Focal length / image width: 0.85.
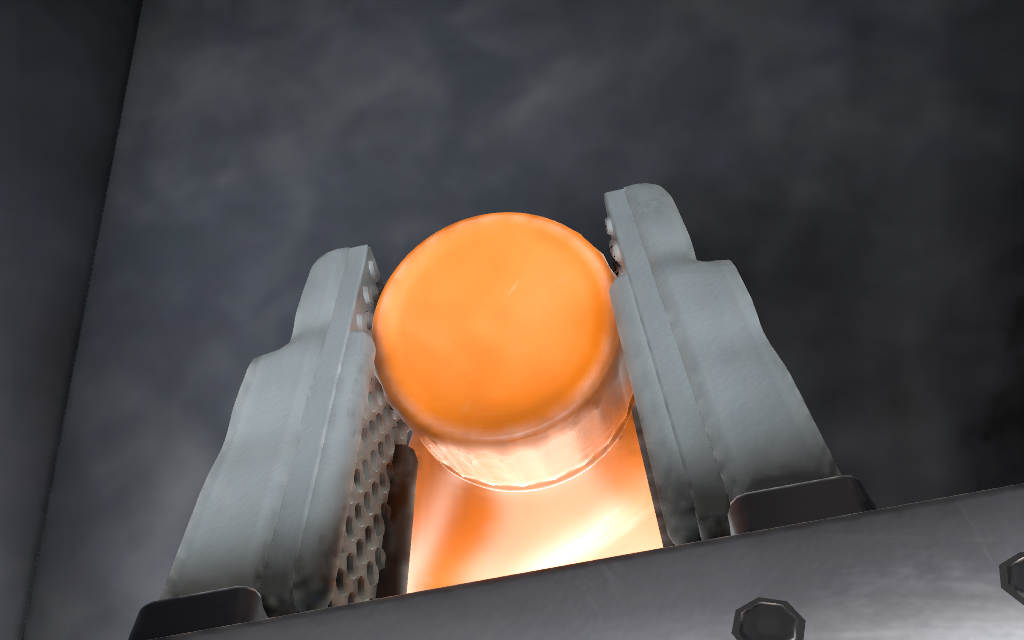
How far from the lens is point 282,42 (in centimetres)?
50.9

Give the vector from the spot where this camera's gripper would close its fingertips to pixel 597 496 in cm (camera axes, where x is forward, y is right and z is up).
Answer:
(0.1, 1.7, -3.7)

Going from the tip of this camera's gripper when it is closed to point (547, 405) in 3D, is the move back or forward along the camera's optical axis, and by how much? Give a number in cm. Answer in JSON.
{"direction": "back", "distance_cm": 3.3}

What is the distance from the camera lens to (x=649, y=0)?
474 millimetres

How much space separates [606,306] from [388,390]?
34 millimetres

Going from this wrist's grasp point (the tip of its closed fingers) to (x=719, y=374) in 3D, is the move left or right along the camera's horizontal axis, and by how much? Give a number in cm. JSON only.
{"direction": "right", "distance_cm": 2.4}

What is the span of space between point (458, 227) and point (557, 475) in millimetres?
42

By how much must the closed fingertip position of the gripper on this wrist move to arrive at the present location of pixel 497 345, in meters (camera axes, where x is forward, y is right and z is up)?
(-0.027, -0.001, -0.009)

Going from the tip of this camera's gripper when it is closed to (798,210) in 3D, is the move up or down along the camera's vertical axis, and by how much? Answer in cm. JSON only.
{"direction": "up", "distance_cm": 4.5}

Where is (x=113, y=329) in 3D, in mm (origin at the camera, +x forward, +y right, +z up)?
(446, -203, -5)

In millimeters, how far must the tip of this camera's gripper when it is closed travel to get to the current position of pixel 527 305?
26

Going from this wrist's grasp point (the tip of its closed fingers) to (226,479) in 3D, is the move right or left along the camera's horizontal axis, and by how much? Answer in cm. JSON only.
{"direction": "left", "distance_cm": 3.1}

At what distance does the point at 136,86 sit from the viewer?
515 millimetres

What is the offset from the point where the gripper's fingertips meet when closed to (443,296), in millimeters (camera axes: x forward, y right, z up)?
(-22, -9, -2)

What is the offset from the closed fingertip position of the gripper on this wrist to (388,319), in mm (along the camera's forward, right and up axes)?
(-23, -17, -6)

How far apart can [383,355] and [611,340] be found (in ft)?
0.110

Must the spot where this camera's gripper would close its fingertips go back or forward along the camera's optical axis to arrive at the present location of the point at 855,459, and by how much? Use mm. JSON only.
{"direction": "forward", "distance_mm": 202}

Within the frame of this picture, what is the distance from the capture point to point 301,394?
0.112 metres

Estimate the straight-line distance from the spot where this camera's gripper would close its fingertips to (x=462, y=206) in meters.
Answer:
0.292

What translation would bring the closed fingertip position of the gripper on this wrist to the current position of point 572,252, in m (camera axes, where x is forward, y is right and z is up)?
(-0.023, 0.011, 0.004)
